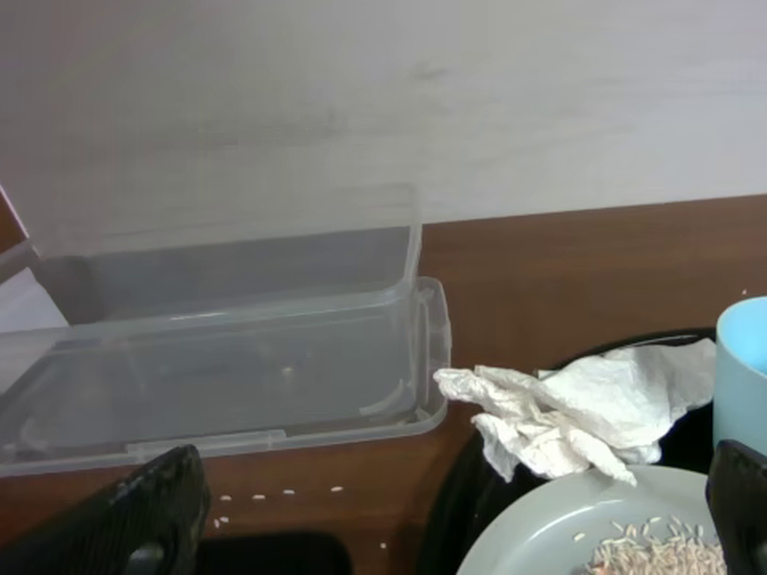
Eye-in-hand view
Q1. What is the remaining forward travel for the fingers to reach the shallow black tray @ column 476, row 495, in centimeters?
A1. About 13 centimeters.

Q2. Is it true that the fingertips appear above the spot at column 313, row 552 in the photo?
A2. Yes.

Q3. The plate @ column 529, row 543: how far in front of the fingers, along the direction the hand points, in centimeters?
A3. 10 centimeters from the fingertips.

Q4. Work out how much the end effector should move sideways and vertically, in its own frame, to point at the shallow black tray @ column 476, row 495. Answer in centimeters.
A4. The sideways and vertical offset from the gripper's axis to the shallow black tray @ column 476, row 495 is 1 centimeter to the right and 15 centimeters down.

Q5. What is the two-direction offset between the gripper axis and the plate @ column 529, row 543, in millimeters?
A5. In the gripper frame, pointing the fingers straight at the plate @ column 529, row 543 calls for a shift of 34 millimeters to the right and 146 millimeters down.

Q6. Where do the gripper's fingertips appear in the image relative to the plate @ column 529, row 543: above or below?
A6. The gripper's fingertips appear above the plate @ column 529, row 543 in the image.

